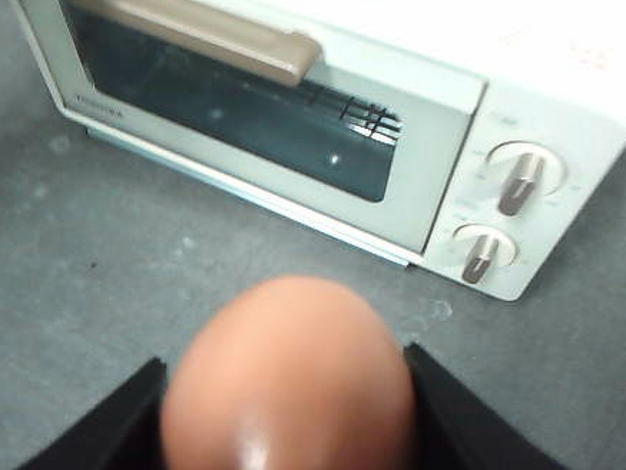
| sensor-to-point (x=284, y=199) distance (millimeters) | 452 |
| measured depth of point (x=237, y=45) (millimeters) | 308 |
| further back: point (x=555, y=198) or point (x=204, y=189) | point (x=204, y=189) |
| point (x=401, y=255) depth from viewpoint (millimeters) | 437 |
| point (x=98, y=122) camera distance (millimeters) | 482 |
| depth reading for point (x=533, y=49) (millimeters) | 293 |
